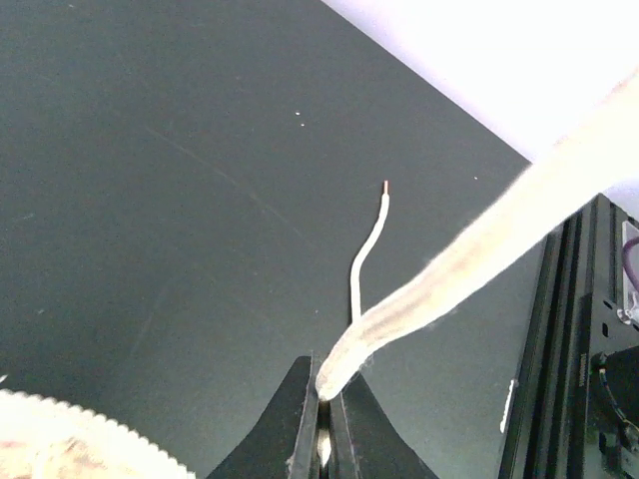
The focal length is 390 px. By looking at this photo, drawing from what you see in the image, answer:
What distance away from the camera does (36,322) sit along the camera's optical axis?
0.184 m

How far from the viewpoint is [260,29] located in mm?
402

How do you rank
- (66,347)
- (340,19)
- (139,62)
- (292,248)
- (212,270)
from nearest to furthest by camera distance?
(66,347)
(212,270)
(292,248)
(139,62)
(340,19)

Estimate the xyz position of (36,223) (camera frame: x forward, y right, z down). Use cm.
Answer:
(20.9, -15.2, -1.1)

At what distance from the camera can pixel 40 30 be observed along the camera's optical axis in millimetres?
283

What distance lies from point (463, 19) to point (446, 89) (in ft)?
0.266

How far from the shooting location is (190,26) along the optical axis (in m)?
0.357

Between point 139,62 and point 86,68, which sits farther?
point 139,62

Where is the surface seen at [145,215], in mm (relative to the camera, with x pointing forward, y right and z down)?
(237, -106, -17)

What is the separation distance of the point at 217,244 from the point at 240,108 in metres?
0.137

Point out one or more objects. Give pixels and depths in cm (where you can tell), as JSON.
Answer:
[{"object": "black rail", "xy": [569, 329], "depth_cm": 33.3}, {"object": "off-white lace strand", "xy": [439, 279]}]

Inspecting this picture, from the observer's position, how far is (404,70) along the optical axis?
0.484 metres

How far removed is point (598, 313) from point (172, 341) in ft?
1.170

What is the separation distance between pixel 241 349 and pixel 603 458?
253mm

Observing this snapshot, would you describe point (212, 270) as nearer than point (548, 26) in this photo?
Yes

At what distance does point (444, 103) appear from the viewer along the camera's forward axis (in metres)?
0.477

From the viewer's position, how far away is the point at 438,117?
453 mm

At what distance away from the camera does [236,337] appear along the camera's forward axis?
0.219 meters
